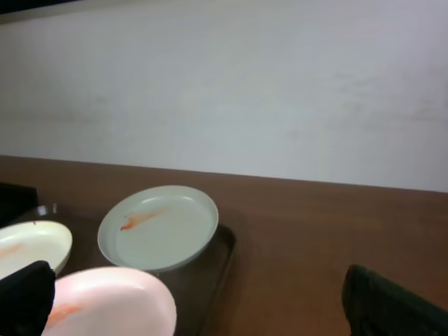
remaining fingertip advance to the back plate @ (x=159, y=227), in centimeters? 33.7 cm
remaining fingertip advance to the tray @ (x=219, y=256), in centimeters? 26.8 cm
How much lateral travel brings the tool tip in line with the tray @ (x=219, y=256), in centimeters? 2.9 cm right
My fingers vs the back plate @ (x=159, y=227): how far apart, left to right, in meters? 0.063 m left
